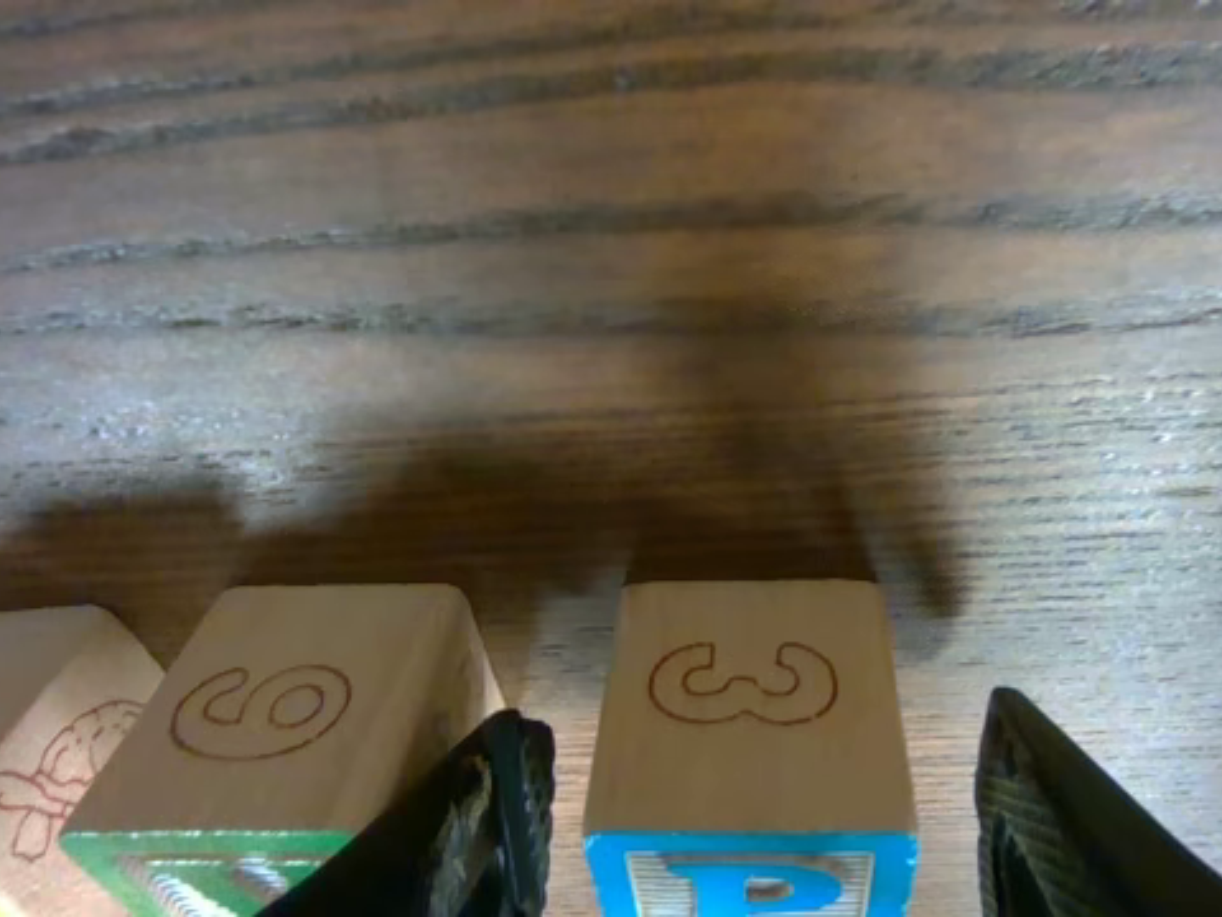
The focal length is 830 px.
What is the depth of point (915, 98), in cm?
6.3
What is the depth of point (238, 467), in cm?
8.7
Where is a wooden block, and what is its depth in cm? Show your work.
Location: (752, 790)
Endpoints: (596, 748), (905, 748)
Size in pixels = 905 - 596 = 309 px
True size ≈ 2.9 cm
Distance = focal length × true size / size in pixels = 830 × 2.9 / 309 = 7.8 cm
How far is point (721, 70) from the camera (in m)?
0.062
